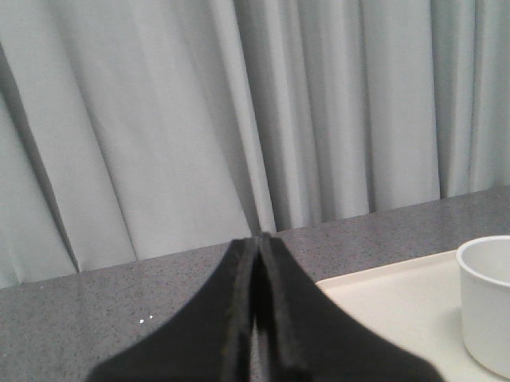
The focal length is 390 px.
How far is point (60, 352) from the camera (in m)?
0.428
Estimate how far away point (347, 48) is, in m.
0.620
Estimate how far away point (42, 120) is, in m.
0.545
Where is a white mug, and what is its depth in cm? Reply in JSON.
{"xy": [484, 256], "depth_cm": 35.4}
